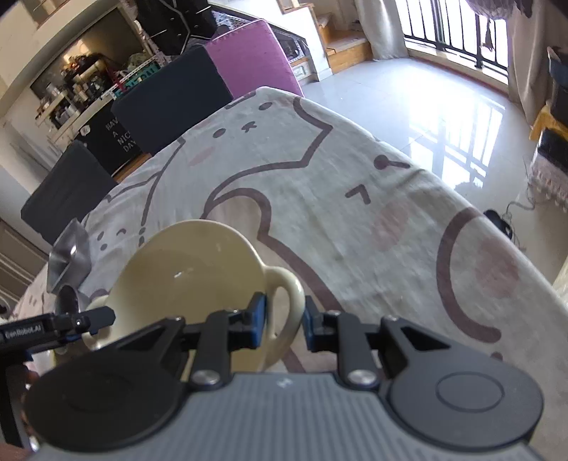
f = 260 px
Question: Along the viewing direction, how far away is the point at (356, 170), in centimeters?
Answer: The depth is 25.6cm.

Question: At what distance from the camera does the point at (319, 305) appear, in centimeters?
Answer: 19.9cm or so.

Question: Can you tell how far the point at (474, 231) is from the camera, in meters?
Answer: 0.177m from the camera.

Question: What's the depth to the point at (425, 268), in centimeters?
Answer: Maybe 18.1cm.

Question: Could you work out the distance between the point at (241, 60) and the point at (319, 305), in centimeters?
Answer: I get 173.8cm.

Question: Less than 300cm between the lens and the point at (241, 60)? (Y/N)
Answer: Y

